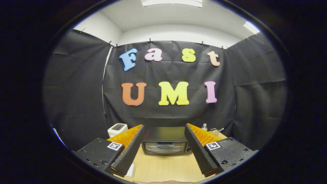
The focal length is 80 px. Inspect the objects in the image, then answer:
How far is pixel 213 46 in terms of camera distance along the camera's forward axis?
3.310 ft

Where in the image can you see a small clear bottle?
(204,127)

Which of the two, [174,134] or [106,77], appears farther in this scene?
[106,77]

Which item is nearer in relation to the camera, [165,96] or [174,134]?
[174,134]

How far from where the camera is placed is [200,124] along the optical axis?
91.2 cm

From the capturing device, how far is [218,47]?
3.345 feet

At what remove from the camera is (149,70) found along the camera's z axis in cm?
95.7

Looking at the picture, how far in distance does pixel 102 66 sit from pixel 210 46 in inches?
66.26

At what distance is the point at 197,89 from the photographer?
954 millimetres

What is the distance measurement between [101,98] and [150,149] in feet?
2.969

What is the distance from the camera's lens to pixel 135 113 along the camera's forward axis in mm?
904

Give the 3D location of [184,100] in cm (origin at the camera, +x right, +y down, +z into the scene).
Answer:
(21.3, 10.1, 94.5)

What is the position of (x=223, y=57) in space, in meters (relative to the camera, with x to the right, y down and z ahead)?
(0.936, -0.661, 0.964)

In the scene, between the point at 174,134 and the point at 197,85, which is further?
the point at 197,85

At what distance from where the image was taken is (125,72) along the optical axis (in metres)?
0.945

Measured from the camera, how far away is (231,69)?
94.6 centimetres

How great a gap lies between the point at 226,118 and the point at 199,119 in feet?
1.567

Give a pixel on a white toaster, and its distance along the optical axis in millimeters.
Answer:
(117, 129), 518 millimeters

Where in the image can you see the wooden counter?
[166, 167]

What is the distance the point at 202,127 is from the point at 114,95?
1.047 meters
